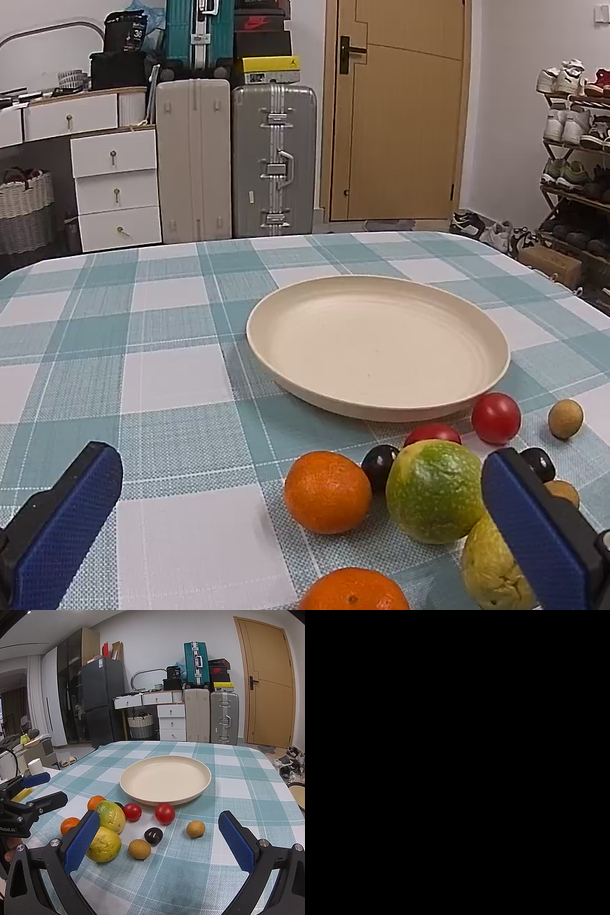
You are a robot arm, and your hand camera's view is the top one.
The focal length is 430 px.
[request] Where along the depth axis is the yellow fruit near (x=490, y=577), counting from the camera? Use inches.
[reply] 5.0
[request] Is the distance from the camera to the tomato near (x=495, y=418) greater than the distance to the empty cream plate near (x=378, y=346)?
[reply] No
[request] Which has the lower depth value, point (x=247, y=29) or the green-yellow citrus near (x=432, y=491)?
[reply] green-yellow citrus near (x=432, y=491)
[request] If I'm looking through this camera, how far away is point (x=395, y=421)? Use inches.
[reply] 9.7
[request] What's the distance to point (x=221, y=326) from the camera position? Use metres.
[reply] 0.371
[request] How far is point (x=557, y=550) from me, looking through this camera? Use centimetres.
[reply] 6.0
